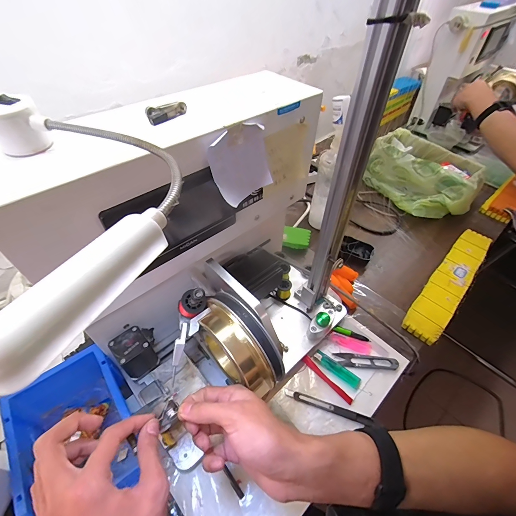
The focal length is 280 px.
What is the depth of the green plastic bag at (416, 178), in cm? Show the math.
Endpoints: (370, 152), (473, 201)
True span ~ 30.0 cm
Span in pixels = sqrt((473 - 370)**2 + (201 - 152)**2) = 114 px
Depth = focal length * true span / span in pixels = 280 * 30.0 / 114 = 73.7 cm
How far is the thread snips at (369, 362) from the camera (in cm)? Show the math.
Endpoints: (333, 356), (398, 363)
True span ~ 10.8 cm
Span in pixels = sqrt((398 - 333)**2 + (363 - 356)**2) = 65 px
Depth = focal length * true span / span in pixels = 280 * 10.8 / 65 = 46.5 cm
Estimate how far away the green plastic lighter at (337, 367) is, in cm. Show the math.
Endpoints: (314, 353), (359, 386)
True span ~ 8.9 cm
Span in pixels = sqrt((359 - 314)**2 + (386 - 353)**2) = 56 px
Depth = focal length * true span / span in pixels = 280 * 8.9 / 56 = 44.5 cm
